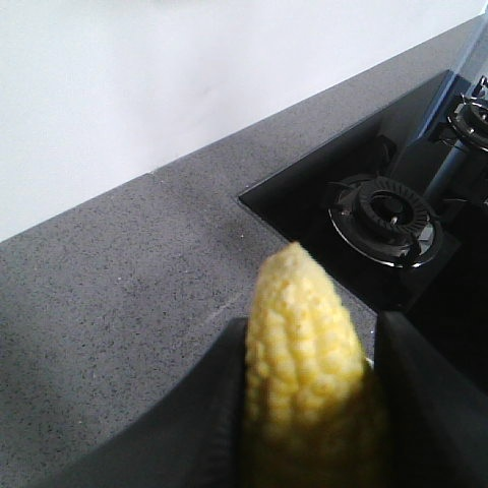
Operator: As the camera sees it, how much left or right, up or down, and forward or back does the cob at 315,431 need to travel to get to the burner at 387,223?
Robot: Right by 10.2cm, then up by 3.2cm, then forward by 60.5cm.
Operator: Does the burner come in narrower than 7.6cm?
Robot: No.
